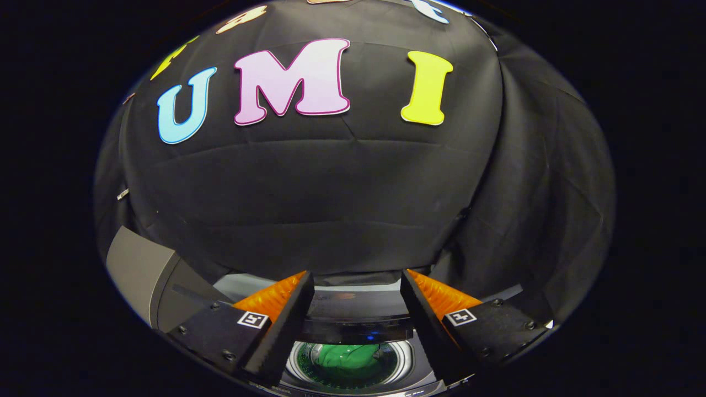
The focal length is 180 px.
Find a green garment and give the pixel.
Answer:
(347,357)

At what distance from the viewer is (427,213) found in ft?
2.013

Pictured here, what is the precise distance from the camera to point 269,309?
84 mm

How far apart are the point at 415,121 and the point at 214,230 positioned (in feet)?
2.632

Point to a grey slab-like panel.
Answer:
[138,267]

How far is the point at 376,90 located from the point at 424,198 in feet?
1.364

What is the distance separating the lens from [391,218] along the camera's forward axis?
0.609m

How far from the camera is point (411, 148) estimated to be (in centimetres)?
48.3

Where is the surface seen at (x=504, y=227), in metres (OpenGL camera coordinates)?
(0.520, -0.090, -0.477)

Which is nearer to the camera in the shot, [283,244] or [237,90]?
[237,90]

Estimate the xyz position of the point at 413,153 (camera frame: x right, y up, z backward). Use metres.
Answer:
(0.165, 0.176, -0.494)

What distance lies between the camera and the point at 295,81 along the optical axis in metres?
0.348

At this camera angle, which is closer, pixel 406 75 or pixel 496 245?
pixel 406 75

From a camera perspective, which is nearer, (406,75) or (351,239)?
(406,75)

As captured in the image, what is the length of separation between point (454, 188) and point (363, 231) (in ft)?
1.189

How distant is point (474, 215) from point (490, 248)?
0.161 metres

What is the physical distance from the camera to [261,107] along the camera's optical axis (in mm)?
374

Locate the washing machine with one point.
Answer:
(353, 309)

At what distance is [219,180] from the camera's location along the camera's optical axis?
464mm

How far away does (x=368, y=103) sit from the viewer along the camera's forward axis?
0.406m
